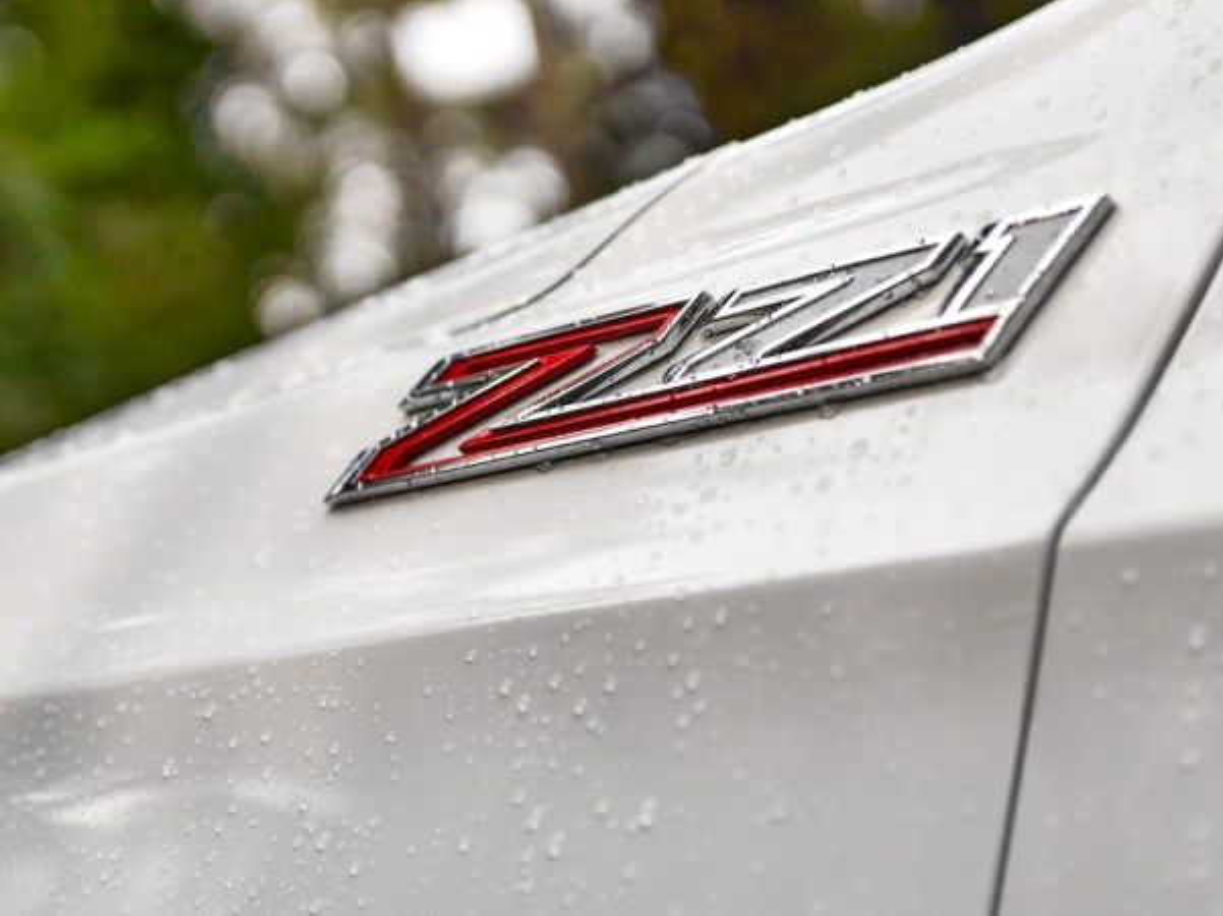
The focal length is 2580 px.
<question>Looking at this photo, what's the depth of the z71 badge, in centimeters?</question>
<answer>About 49.5 cm.</answer>
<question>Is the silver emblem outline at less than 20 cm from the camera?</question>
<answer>No.</answer>
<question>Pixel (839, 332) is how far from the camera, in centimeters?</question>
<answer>About 47.4 cm.</answer>
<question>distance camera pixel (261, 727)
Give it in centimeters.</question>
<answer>About 52.5 cm.</answer>
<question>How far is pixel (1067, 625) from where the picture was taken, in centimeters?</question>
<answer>About 41.3 cm.</answer>
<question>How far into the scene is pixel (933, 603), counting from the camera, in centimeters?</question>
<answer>About 42.7 cm.</answer>
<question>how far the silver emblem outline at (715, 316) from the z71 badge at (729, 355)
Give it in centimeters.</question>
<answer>About 1.8 cm.</answer>
